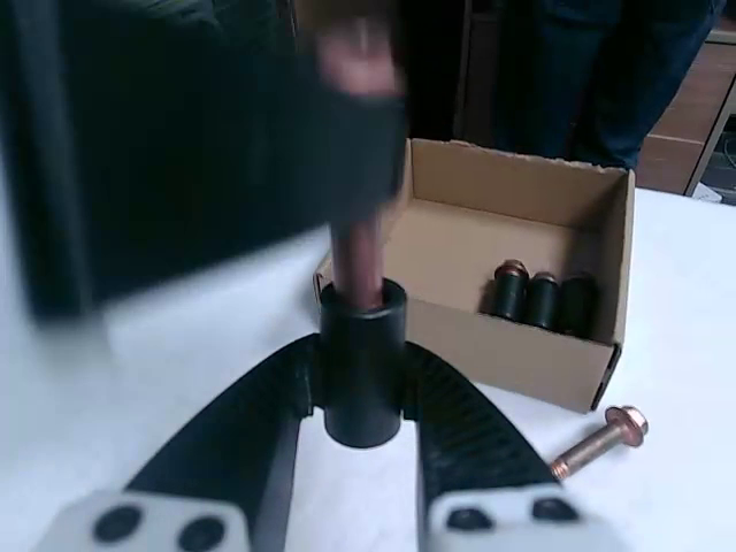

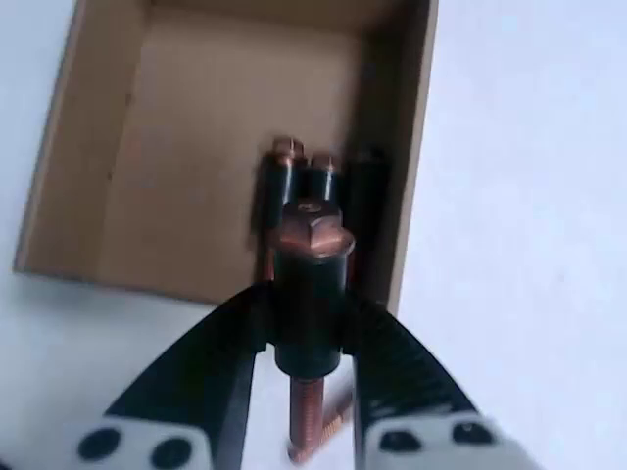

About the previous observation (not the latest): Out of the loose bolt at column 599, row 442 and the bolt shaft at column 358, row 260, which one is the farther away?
loose bolt
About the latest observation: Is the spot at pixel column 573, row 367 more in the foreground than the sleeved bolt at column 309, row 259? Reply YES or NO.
NO
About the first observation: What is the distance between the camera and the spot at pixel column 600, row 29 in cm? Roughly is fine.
81
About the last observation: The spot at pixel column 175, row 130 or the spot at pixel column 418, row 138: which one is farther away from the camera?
spot at pixel column 175, row 130
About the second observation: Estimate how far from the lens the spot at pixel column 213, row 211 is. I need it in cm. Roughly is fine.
23
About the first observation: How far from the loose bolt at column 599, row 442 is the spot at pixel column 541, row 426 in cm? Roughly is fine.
3
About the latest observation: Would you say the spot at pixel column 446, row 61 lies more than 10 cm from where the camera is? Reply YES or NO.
YES
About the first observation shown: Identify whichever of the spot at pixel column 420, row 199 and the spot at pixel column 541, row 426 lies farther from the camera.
spot at pixel column 420, row 199
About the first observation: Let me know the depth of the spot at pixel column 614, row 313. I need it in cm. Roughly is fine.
25
